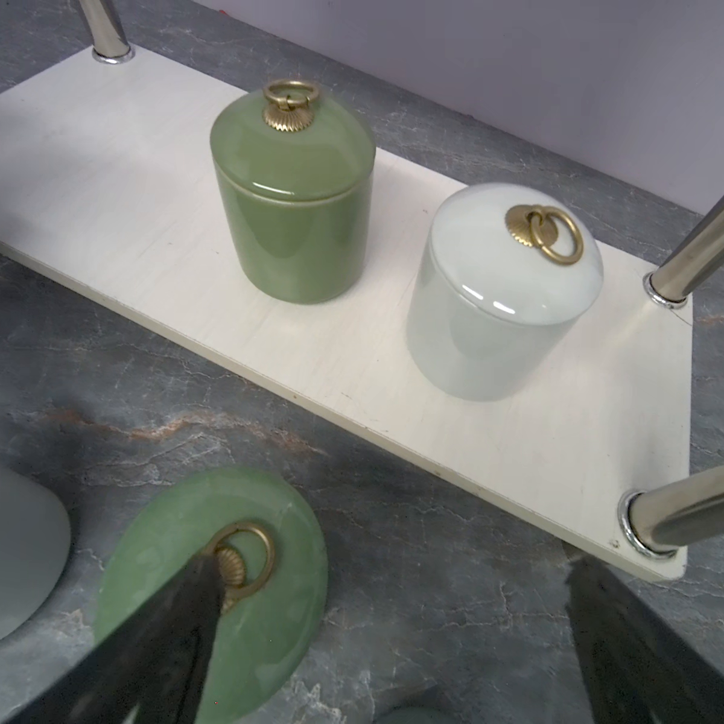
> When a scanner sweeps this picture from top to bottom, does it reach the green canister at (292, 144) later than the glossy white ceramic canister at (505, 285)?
No.
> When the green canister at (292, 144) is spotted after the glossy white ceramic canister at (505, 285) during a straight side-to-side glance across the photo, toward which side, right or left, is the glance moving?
Left.
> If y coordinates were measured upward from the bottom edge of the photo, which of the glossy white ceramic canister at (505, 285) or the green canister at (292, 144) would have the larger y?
The green canister.
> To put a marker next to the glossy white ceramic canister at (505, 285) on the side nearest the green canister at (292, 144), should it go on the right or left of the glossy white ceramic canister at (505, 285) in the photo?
Left.
